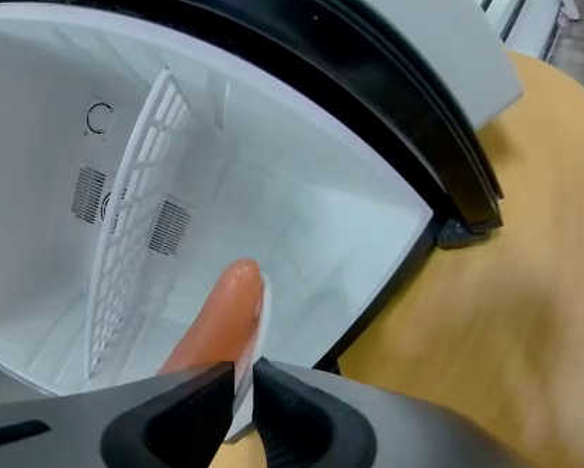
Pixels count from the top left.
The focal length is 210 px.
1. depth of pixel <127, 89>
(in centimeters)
About 20.9 cm from the camera.
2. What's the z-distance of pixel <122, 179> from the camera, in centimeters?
Around 12.0 cm.
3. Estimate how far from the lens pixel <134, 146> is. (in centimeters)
It's about 11.6 cm away.
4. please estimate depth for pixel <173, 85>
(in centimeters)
12.3 cm or so.
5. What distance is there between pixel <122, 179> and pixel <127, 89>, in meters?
Around 0.210 m, point to point.
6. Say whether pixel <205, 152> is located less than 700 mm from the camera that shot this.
yep
